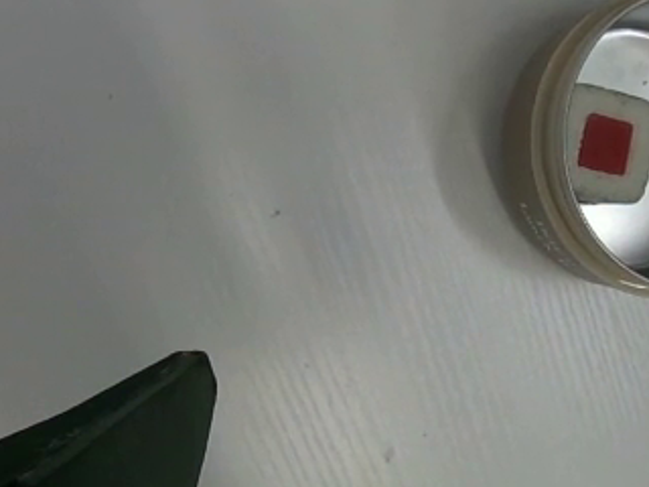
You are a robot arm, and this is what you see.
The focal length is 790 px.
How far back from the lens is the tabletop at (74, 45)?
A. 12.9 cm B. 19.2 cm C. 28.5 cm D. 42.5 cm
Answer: C
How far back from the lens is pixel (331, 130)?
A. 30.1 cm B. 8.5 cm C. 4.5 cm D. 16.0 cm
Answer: A
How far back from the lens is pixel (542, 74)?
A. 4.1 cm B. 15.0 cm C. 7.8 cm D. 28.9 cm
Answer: D
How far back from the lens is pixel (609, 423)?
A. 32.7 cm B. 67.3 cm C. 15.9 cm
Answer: A
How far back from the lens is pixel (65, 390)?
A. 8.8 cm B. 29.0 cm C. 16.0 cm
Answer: B
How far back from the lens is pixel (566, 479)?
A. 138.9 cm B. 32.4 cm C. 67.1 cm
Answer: B
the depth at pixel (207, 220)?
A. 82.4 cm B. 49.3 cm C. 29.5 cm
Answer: C
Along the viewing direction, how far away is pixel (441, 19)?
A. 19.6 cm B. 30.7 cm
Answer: B
